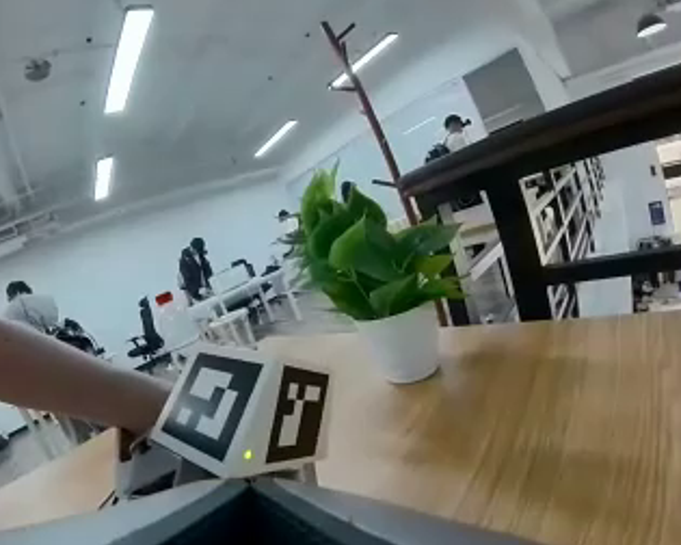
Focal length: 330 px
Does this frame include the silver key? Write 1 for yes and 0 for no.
0
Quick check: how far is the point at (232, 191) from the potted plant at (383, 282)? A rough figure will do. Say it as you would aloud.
Twenty-three feet.
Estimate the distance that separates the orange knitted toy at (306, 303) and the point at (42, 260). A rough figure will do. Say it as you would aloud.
Not found.
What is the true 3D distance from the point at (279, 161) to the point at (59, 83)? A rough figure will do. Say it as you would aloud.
Fifteen feet.
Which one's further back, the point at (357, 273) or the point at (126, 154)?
The point at (126, 154).
